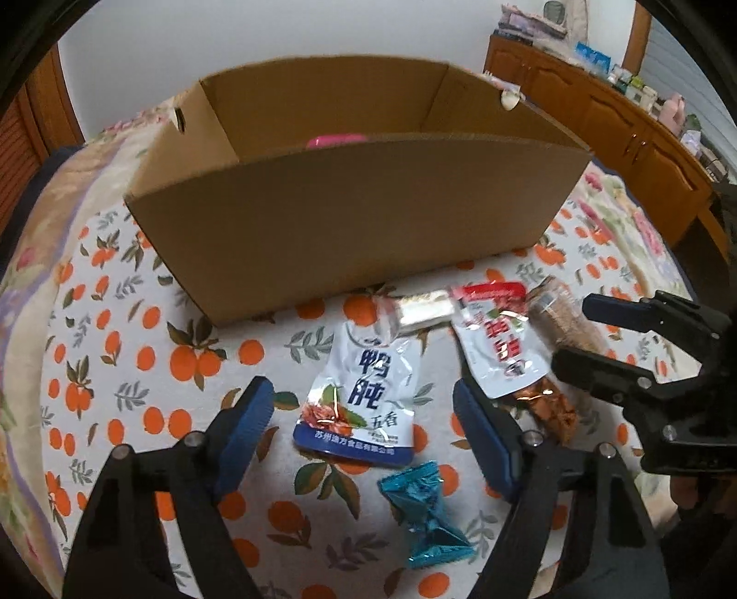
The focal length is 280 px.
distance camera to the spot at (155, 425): 0.144 metres
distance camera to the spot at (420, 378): 0.181 metres
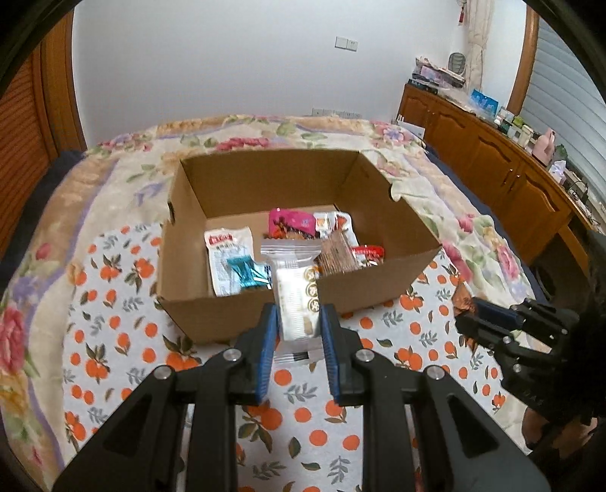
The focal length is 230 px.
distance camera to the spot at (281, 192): 0.408 metres
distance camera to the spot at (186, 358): 0.240 metres
